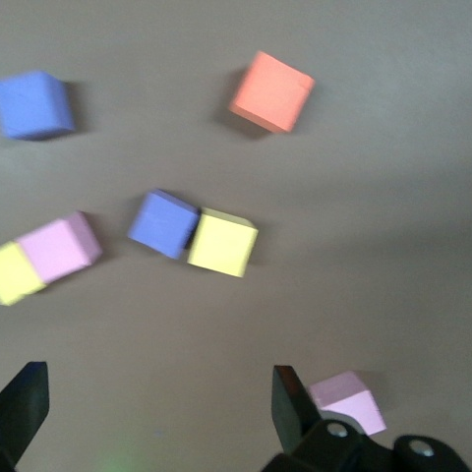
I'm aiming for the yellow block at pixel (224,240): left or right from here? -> Right
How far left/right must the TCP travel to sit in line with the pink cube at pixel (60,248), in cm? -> Left by 13.5 cm
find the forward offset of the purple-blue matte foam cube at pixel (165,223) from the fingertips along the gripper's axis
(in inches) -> 10.9 in
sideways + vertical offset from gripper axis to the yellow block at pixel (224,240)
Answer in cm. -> Right by 5.5 cm and up by 3.8 cm
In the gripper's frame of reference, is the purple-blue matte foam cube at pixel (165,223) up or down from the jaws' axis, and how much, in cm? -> Up by 5.7 cm
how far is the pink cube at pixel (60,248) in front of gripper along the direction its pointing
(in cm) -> 28.1 cm
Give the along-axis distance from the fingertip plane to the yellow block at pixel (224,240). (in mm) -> 274 mm
